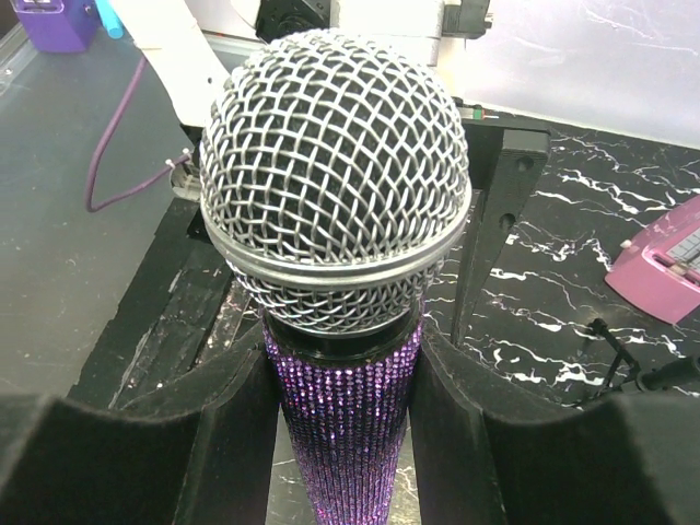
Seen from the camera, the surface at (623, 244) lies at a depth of 542 mm.
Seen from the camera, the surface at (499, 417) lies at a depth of 61 mm.
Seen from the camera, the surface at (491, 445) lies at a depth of 61 mm.
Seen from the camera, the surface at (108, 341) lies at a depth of 507 mm.
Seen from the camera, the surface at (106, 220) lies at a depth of 588 mm.
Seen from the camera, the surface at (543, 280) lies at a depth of 542 mm.
